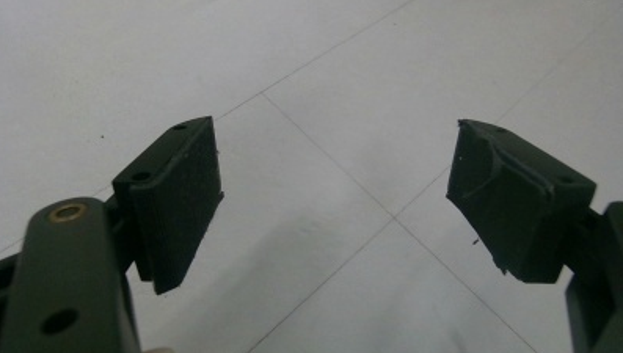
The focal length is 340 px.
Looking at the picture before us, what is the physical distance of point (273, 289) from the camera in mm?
128

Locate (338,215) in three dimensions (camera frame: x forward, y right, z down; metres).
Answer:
(0.143, 0.011, 0.016)

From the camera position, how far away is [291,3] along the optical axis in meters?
0.213

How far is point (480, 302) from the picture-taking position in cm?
12.7

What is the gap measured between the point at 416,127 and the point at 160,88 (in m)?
0.132

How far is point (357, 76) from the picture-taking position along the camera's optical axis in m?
0.183

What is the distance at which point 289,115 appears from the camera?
0.556ft

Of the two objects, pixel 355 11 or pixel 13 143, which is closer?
pixel 13 143

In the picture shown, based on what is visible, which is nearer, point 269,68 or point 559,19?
point 269,68

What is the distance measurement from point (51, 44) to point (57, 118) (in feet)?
0.192

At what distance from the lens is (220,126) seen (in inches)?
6.52

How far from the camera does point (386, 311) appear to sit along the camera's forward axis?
12.5 cm

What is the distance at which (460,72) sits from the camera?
0.185m

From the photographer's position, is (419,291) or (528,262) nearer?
(528,262)

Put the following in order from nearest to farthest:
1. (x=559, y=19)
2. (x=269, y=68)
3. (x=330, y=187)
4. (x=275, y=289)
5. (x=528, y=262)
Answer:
(x=528, y=262) < (x=275, y=289) < (x=330, y=187) < (x=269, y=68) < (x=559, y=19)

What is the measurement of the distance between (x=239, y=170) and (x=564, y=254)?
0.120 meters

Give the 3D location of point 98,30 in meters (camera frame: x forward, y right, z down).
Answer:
(0.200, -0.126, -0.086)

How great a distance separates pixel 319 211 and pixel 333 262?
0.023 m

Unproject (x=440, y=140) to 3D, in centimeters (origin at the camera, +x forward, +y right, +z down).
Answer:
(16.2, 6.2, -1.7)

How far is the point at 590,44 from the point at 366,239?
18.4 cm

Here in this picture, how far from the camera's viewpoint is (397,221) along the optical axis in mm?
142

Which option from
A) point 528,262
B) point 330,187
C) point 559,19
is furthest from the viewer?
point 559,19

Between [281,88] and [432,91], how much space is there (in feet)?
0.259
